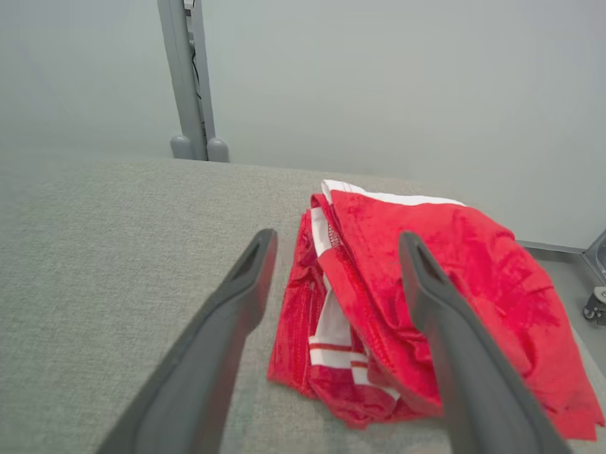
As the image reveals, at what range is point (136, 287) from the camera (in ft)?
0.735

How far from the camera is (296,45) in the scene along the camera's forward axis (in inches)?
20.37

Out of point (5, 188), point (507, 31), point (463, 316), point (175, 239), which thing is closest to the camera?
point (463, 316)

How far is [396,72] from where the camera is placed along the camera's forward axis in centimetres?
52.8

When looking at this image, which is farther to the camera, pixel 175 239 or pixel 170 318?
pixel 175 239

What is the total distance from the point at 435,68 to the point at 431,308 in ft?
1.868

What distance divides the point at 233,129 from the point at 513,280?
56.8 cm

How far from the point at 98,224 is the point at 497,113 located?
2.132ft

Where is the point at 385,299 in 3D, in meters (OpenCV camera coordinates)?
(0.040, 0.036, 0.148)

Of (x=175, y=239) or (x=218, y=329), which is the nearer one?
(x=218, y=329)

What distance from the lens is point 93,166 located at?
346 mm

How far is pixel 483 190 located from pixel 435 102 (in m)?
0.248

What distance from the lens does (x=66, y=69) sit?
0.571m

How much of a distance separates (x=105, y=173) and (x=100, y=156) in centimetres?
5.2

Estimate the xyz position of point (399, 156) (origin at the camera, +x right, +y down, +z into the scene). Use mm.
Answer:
(203, -150, 631)

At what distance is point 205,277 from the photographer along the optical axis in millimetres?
235

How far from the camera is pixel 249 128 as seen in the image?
0.624 metres

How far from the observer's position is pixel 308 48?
0.519m

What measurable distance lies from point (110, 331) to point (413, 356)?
178 mm

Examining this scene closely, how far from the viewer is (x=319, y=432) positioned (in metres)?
0.167

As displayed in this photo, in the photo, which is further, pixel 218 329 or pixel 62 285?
pixel 62 285

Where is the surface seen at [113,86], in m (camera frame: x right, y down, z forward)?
(-0.340, -0.254, 0.585)

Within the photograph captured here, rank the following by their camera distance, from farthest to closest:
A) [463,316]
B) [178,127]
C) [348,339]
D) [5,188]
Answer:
[178,127] → [5,188] → [348,339] → [463,316]
